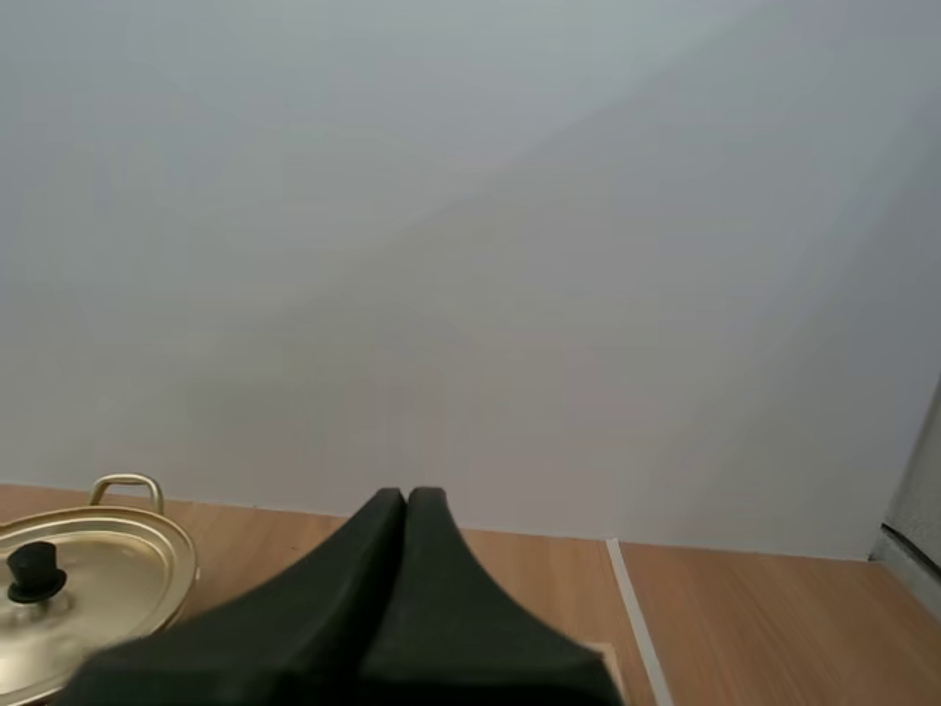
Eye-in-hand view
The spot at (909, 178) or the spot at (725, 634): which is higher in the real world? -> spot at (909, 178)
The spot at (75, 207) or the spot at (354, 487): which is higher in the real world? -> spot at (75, 207)
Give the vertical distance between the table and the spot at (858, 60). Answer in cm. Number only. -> 43.2
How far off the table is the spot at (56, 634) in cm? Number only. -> 7.5
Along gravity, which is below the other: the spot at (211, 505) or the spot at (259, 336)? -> spot at (211, 505)
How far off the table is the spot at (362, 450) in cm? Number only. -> 7.4
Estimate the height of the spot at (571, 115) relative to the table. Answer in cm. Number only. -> 37.7
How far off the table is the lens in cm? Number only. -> 34.6
